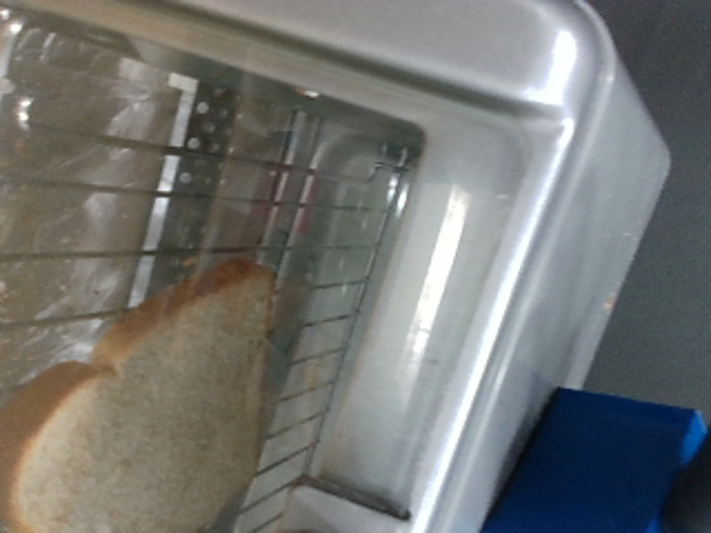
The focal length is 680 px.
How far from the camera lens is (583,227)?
0.151 metres

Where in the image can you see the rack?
[267,212]

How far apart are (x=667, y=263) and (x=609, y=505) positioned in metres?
0.290

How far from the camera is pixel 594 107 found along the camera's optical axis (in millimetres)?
121

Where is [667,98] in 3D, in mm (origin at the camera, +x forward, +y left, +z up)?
(420, -185, 101)

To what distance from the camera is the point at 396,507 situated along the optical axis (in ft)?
0.429

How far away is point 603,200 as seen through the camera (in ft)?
0.526

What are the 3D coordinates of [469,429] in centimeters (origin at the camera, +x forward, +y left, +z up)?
(13.2, -2.0, -3.2)

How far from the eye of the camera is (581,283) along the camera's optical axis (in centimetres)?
17.6

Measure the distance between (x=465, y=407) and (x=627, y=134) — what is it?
0.076 meters

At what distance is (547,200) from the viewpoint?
12.0cm

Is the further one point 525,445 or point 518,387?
point 525,445

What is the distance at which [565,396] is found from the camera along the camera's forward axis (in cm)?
19.8

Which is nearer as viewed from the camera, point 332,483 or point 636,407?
point 332,483

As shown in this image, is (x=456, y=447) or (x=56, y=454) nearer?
(x=456, y=447)

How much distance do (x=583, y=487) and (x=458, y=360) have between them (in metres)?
0.072

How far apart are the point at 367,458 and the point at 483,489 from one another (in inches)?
1.63

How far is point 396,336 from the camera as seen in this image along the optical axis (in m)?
0.126

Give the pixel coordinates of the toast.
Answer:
[145,423]
